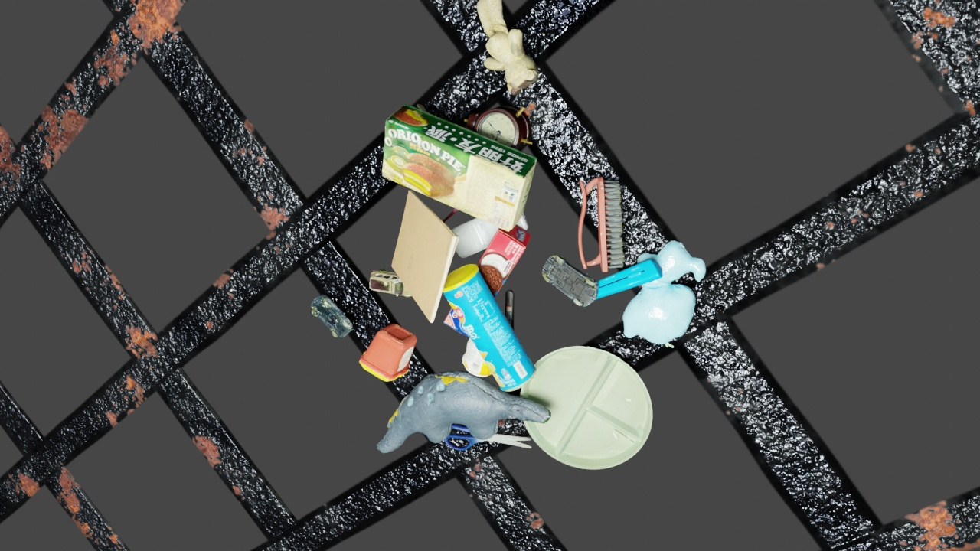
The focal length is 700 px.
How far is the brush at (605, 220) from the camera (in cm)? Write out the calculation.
Edge pixels: (599, 177), (602, 272)
True size across the line of sight ≈ 15.0 cm
Size in pixels = √((602 − 599)² + (272 − 177)²) = 95 px
Distance = focal length × true size / size in pixels = 700 × 15.0 / 95 = 110.5 cm
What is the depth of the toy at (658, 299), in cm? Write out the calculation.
Edge pixels: (678, 241), (651, 342)
True size across the line of sight ≈ 16.5 cm
Size in pixels = √((678 − 651)² + (342 − 241)²) = 105 px
Distance = focal length × true size / size in pixels = 700 × 16.5 / 105 = 110.0 cm
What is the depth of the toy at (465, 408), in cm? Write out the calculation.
Edge pixels: (386, 430), (550, 412)
True size across the line of sight ≈ 29.5 cm
Size in pixels = √((550 − 386)² + (430 − 412)²) = 165 px
Distance = focal length × true size / size in pixels = 700 × 29.5 / 165 = 125.2 cm
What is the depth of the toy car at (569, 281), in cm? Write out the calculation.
Edge pixels: (545, 261), (595, 300)
True size across the line of sight ≈ 10.3 cm
Size in pixels = √((595 − 545)² + (300 − 261)²) = 63 px
Distance = focal length × true size / size in pixels = 700 × 10.3 / 63 = 114.4 cm
